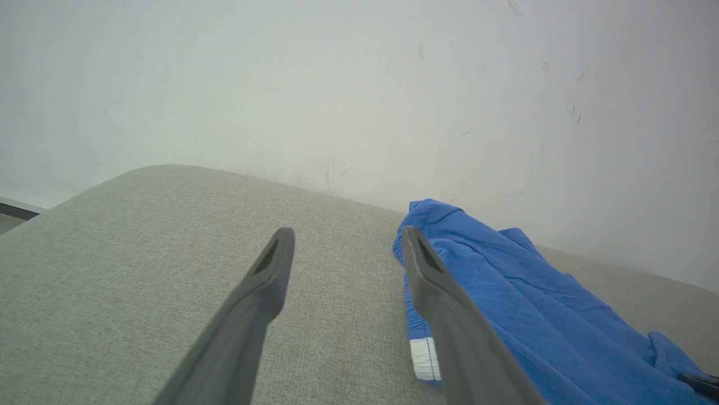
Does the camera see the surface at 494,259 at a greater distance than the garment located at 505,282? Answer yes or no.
yes
